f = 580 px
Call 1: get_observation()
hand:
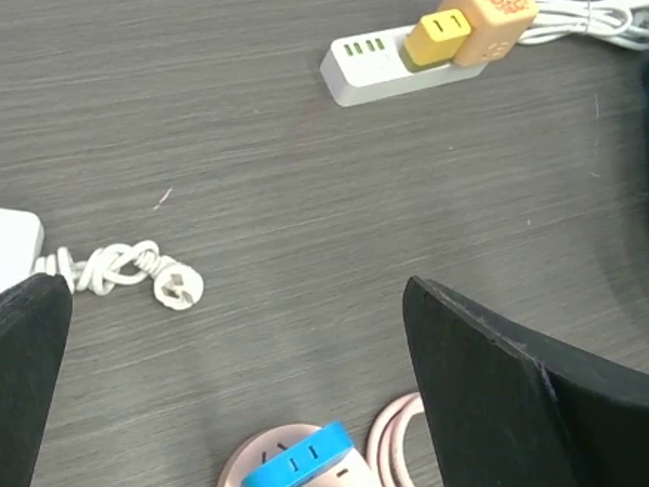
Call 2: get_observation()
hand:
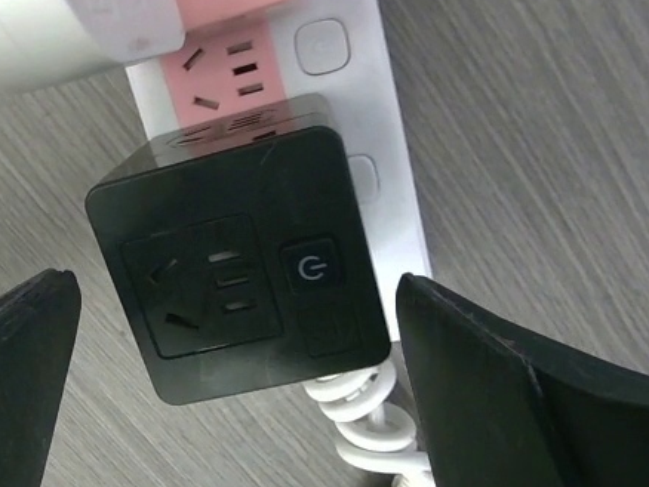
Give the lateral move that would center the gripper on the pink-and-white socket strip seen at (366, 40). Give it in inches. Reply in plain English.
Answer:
Roughly 1.5 inches to the right for the pink-and-white socket strip seen at (366, 40).
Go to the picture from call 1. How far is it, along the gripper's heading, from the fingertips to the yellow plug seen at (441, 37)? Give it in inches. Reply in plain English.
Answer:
Roughly 12.6 inches ahead of the tips.
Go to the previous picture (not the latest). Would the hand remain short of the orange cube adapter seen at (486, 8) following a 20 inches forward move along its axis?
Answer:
No.
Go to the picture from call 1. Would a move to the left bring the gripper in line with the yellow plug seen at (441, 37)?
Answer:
No.
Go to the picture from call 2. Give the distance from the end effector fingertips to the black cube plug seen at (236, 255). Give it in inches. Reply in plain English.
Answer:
The black cube plug seen at (236, 255) is 0.9 inches away.
